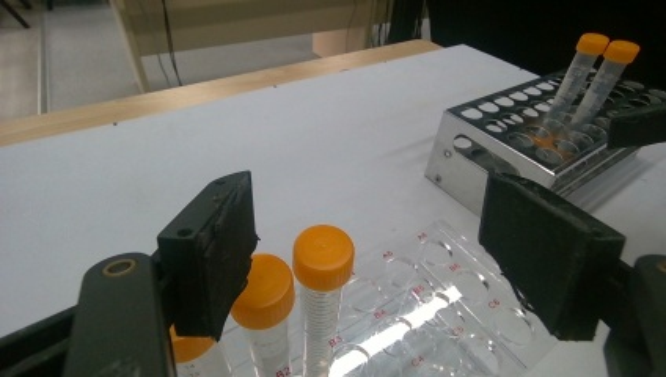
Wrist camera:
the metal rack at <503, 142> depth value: 25.7 centimeters
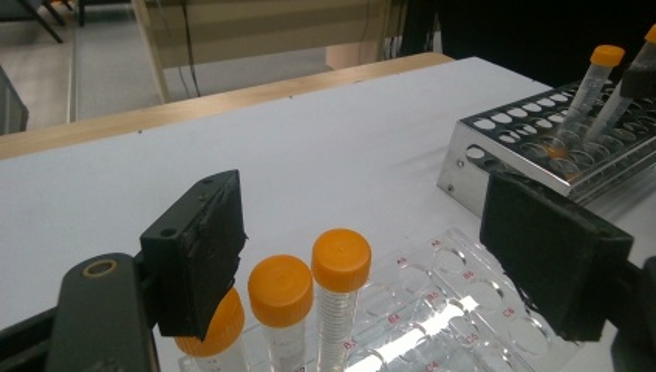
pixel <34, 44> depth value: 260.7 centimeters
